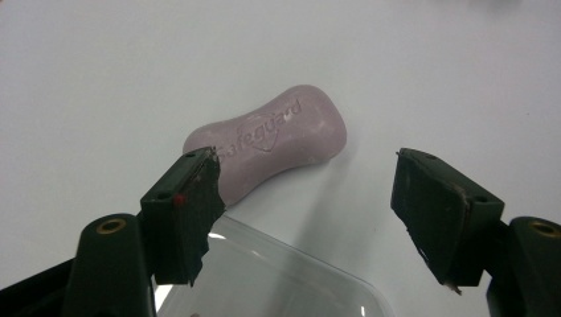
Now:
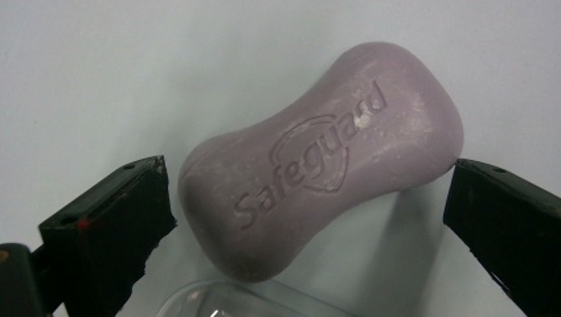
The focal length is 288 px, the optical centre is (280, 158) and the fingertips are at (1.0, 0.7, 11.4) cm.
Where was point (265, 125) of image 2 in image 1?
[237, 117]
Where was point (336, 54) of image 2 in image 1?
[282, 90]
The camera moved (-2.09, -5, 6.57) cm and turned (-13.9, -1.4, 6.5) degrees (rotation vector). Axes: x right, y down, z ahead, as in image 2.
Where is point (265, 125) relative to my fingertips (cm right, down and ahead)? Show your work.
In image 1: (237, 117)
Lens distortion: small
With the camera's turn undone = (237, 117) rotated by (13.9, 1.4, -6.5) degrees = (233, 47)
Disparity in y = 47 - 125 = -78 px
Pixels from centre = 47 - 158 = -111 px
Depth = (focal length * move down - pixels from centre * move ahead) / disparity = (288 * (-5) - (-111) * 6.57) / (-78) = (-1440 - (-729.27)) / (-78) = -710.73 / (-78) = 9.1 cm
Right of the camera = (x - centre x) * depth / focal length = (265 - 280) * 9.1 / 288 = -0.5 cm
Down from the camera = (y - centre y) * depth / focal length = (125 - 158) * 9.1 / 288 = -1.0 cm
From the fingertips = (right, down, depth) - fingertips = (-0.5, -1.0, 9.1) - (1.0, 0.7, 11.4) = (-1.5, -1.7, -2.3) cm
Between the fingers? no
